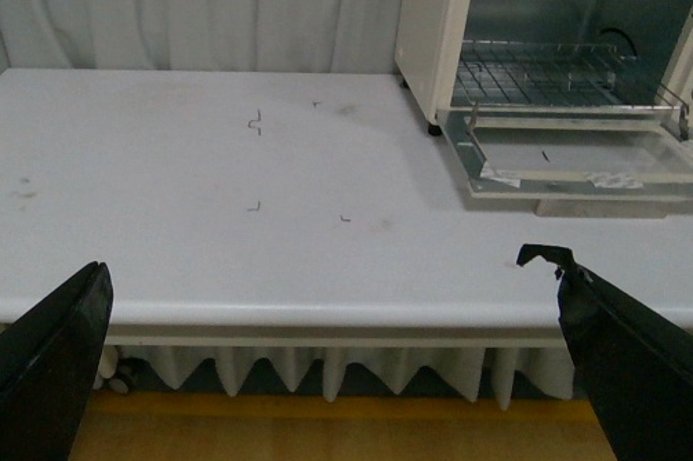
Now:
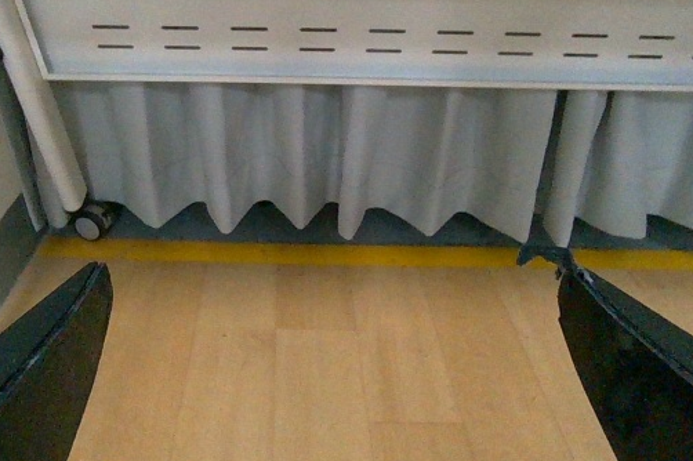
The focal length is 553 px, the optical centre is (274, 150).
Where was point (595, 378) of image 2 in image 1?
on the gripper
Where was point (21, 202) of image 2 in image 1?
hidden
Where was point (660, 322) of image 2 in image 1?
on the gripper
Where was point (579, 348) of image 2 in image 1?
on the gripper
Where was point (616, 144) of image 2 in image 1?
hidden
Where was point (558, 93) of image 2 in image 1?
hidden
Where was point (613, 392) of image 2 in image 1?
on the gripper
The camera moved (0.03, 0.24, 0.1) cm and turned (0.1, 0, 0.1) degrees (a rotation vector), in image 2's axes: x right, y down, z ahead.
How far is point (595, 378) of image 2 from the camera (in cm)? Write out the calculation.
In image 1: it moves with the camera, so can't triangulate
Depth by eye ~ 8.6 cm
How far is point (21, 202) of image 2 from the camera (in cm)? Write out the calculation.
In image 1: hidden, so can't triangulate
Depth by eye ~ 90.2 cm
